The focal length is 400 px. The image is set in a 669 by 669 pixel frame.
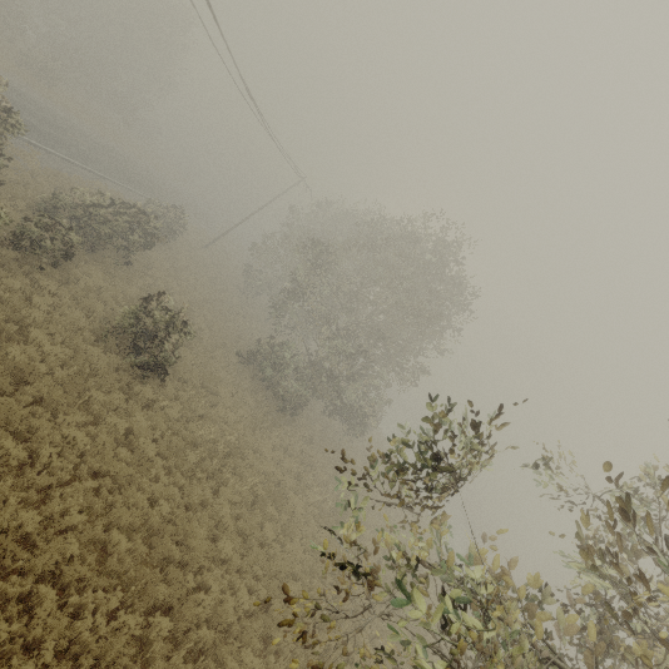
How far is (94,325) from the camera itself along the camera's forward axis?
14757 mm

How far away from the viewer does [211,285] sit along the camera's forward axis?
3147 centimetres

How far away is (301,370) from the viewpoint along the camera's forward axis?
24.1 m

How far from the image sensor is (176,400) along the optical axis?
14.9m

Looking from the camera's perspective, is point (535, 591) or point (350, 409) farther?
point (535, 591)

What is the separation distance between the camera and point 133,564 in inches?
374

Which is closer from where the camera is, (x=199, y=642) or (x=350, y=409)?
(x=199, y=642)

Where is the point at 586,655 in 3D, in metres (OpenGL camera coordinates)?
(2.73, -3.47, -4.20)

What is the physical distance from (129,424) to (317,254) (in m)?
15.0

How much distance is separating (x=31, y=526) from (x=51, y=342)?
6217mm

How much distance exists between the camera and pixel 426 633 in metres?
18.5

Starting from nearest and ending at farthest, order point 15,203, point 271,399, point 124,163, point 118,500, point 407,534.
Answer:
1. point 118,500
2. point 15,203
3. point 271,399
4. point 407,534
5. point 124,163

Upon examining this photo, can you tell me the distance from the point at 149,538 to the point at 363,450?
25045 millimetres

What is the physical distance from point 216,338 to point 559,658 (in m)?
21.6

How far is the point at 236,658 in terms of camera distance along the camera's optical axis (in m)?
9.55

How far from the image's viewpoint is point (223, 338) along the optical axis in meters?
25.2

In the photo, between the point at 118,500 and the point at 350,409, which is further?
the point at 350,409

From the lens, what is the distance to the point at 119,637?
24.8 ft

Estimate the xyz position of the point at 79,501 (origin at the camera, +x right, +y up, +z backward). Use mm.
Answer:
(-5673, -3732, -9198)

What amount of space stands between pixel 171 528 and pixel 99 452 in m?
2.67

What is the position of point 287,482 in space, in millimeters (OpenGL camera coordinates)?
(-2057, -6589, -17886)

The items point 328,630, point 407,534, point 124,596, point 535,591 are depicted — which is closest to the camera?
point 328,630
